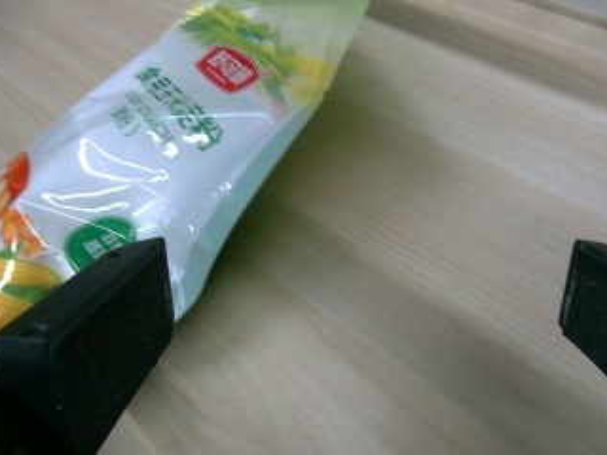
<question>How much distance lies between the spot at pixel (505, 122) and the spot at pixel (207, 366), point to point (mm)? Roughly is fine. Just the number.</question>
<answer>152</answer>
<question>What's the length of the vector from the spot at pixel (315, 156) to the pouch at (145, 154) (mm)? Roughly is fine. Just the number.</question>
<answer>68</answer>
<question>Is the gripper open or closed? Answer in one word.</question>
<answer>Open</answer>
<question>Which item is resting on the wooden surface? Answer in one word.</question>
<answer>Pouch</answer>
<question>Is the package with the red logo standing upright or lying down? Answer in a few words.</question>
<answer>Lying down</answer>
